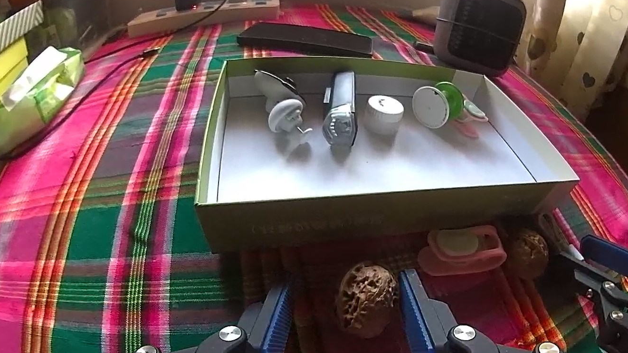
Input: For my lab report, what is the width of the brown walnut seen at <367, 300>? Use inches. Leave out the unit.
Output: 0.9
Input: Find which of the power strip seen at <200, 11> and the pink case seen at <462, 252> lies farther from the camera.
Output: power strip
Input: How far off is the brown walnut seen at <367, 300> from whoever took this picture? Use inches. Leave out the unit.
Output: 4.1
Input: Which one is more in the foreground, the black phone seen at <305, 41> or the shallow green-and-white box seen at <374, 219>?
Output: shallow green-and-white box
